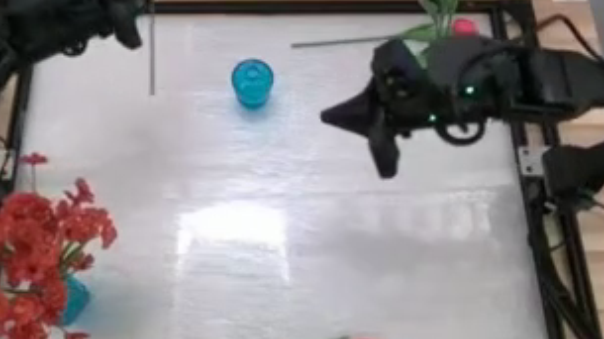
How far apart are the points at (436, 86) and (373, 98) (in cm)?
8.3
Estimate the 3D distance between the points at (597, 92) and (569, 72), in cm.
3.3
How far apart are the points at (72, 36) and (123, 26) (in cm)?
8.0
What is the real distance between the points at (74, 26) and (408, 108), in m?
0.426
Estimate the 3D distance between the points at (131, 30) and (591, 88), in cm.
52.0
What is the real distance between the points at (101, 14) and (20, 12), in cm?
12.5
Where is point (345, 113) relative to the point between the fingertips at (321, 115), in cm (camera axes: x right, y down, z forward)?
2.4, -0.3, -3.4
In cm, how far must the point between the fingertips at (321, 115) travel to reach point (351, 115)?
4.9
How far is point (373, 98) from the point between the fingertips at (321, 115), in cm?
6.7
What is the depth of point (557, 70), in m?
0.649
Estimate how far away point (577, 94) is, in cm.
63.9
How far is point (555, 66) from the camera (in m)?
0.650
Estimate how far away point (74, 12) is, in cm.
80.4
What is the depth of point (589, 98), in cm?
63.8
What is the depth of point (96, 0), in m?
0.806
